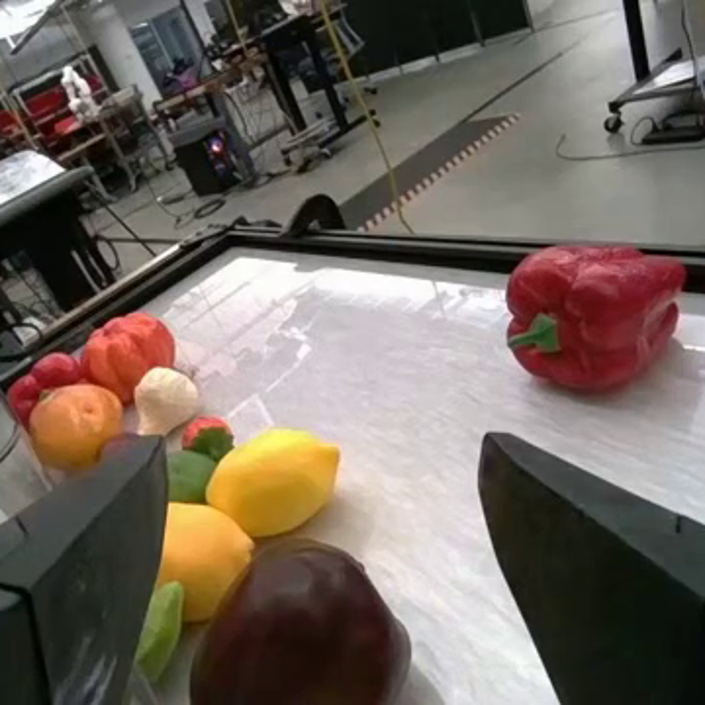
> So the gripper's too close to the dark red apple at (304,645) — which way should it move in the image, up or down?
Up
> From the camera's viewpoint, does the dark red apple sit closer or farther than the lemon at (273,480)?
Closer
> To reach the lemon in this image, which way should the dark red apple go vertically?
Up
